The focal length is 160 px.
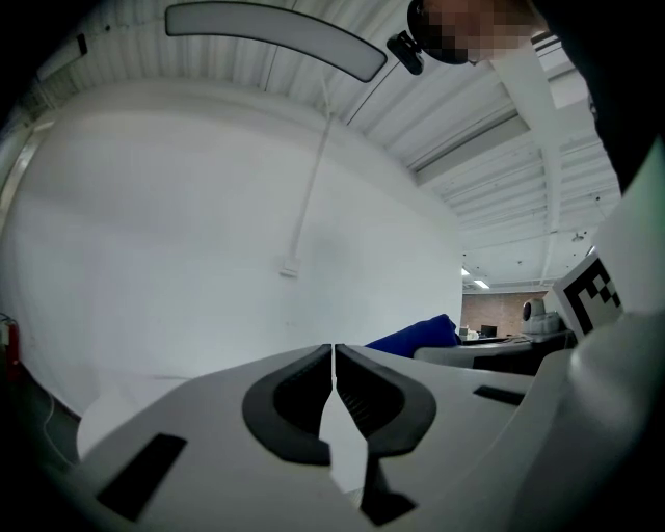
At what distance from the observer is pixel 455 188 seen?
1.207 m

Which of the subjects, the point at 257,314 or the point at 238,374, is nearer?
the point at 238,374

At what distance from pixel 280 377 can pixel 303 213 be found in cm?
78.5

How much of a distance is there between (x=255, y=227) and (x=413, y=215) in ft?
3.880

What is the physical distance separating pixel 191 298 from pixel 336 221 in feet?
2.556

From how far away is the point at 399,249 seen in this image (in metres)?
1.051

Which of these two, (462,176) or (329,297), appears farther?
(462,176)

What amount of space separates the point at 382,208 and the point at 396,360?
3.638 feet

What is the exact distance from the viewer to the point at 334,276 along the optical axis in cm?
79.8

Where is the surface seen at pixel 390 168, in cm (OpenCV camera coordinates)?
(48.7, -83.1, 115.9)

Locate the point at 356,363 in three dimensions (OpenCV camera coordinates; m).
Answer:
(0.014, 0.055, 0.080)

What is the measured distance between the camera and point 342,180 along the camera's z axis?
0.913 meters

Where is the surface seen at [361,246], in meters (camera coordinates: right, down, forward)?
(0.166, -0.116, 0.901)

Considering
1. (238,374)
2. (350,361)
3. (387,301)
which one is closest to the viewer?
(238,374)

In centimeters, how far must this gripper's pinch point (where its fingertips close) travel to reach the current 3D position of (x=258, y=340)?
64.6

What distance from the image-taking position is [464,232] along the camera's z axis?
1.797 metres

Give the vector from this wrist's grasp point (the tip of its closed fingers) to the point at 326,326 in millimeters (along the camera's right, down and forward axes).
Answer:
(-38, 246, 639)

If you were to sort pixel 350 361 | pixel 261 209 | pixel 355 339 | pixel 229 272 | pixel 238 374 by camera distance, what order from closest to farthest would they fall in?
pixel 238 374 < pixel 350 361 < pixel 229 272 < pixel 261 209 < pixel 355 339

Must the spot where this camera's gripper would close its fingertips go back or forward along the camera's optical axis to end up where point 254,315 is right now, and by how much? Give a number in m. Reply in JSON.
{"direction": "forward", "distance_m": 0.498}

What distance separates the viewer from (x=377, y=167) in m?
1.090

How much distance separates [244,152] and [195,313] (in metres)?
0.816

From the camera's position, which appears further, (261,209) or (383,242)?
(383,242)

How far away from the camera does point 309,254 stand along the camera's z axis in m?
0.755

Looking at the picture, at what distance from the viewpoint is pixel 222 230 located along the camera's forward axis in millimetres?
586

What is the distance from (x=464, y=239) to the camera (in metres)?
1.960

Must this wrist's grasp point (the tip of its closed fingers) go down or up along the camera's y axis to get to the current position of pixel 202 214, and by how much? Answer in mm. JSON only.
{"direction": "up", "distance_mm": 280}

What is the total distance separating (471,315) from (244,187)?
19.510ft
